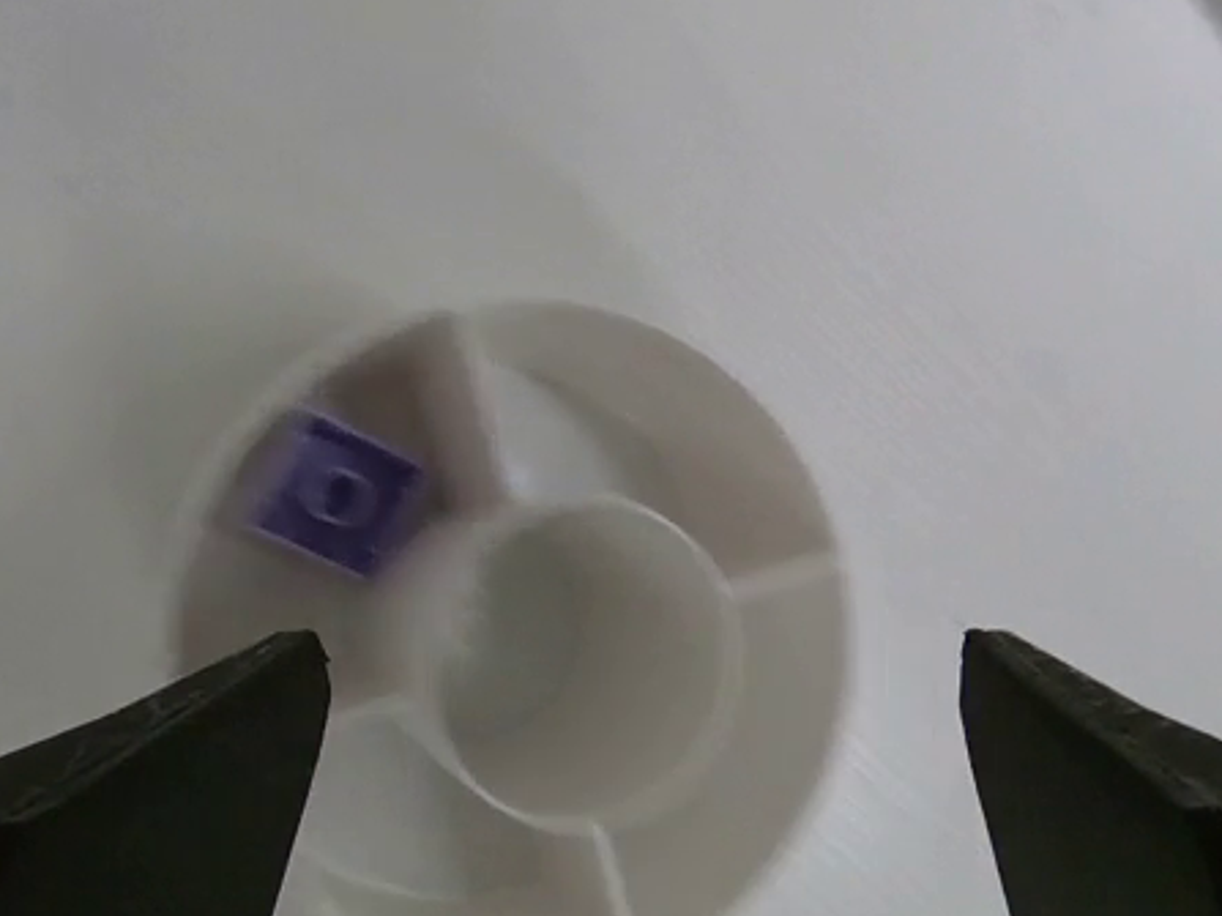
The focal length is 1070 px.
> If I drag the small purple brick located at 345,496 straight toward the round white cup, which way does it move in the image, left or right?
right
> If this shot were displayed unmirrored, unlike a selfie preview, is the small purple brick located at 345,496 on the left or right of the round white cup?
left
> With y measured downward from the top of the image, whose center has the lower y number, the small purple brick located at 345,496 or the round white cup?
the small purple brick
